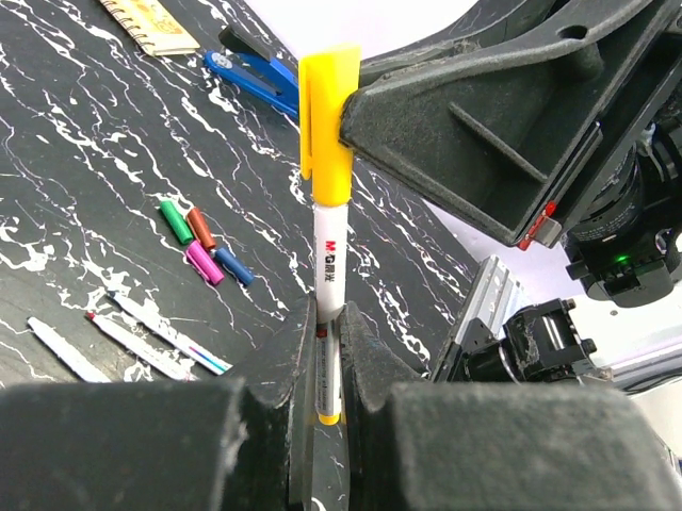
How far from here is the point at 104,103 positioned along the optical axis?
400 millimetres

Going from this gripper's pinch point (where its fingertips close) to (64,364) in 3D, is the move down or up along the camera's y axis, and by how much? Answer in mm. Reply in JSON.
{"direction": "down", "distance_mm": 50}

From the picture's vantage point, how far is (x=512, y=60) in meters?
0.12

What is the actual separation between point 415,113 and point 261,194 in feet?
1.22

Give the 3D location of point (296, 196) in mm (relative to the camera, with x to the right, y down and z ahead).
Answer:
(-44, -74, 503)

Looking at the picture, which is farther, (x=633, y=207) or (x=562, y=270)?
(x=562, y=270)

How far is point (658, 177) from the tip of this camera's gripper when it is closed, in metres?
0.19

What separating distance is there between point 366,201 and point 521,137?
0.45 metres

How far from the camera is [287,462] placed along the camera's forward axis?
0.240 feet

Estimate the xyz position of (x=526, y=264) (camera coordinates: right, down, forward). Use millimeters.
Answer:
(337, 11, 726)

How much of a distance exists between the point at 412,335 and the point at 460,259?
22.9cm

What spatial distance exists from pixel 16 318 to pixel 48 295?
24 mm

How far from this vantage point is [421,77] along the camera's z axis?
0.351ft

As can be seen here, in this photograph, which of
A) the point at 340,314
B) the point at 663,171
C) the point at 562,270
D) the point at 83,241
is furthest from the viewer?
the point at 562,270

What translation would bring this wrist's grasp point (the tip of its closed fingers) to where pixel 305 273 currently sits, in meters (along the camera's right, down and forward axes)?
(-0.028, -0.003, 0.296)

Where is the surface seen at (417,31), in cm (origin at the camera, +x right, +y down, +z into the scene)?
(12.8, -34.7, 63.5)

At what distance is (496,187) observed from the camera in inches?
5.75

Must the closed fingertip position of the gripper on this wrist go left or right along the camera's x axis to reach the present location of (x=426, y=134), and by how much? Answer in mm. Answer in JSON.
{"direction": "right", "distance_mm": 28}

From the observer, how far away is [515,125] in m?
0.14

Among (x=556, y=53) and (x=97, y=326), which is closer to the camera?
(x=556, y=53)

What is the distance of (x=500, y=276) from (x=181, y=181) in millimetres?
552

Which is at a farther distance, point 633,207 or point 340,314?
point 633,207

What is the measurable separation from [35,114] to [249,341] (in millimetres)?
264

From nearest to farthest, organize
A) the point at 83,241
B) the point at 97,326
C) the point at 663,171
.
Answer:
the point at 663,171 < the point at 97,326 < the point at 83,241

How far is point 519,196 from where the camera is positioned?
0.471ft

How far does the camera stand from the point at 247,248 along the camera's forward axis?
415 millimetres

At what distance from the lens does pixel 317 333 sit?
14.1 centimetres
